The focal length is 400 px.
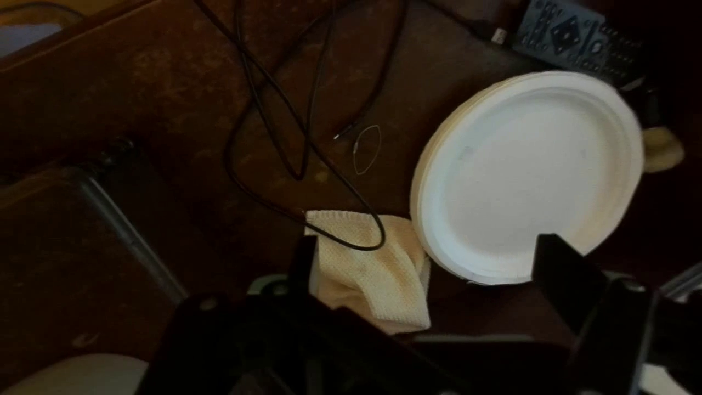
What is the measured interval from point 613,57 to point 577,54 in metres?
0.042

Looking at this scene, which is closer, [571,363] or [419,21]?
[571,363]

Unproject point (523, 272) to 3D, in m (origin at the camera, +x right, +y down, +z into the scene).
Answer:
(0.209, 0.090, 0.492)

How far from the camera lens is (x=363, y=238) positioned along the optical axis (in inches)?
18.41

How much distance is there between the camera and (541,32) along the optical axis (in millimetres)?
404

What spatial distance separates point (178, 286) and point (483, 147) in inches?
13.32

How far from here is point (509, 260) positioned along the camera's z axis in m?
0.499

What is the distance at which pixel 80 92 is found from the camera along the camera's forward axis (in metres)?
0.391

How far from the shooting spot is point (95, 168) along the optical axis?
1.077ft

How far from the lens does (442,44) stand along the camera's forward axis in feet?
1.353

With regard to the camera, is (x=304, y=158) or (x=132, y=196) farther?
(x=304, y=158)

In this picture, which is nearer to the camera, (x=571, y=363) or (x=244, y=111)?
(x=571, y=363)

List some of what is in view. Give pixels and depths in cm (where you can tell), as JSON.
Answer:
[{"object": "cable", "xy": [307, 136]}, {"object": "white cloth", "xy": [379, 274], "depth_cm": 46.2}]

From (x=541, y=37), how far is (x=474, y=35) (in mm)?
66

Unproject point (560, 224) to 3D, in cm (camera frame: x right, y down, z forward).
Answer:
(25.7, 3.1, 49.7)

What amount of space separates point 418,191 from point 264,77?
0.199 meters

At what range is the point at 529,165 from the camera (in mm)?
462

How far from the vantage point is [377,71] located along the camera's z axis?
417mm
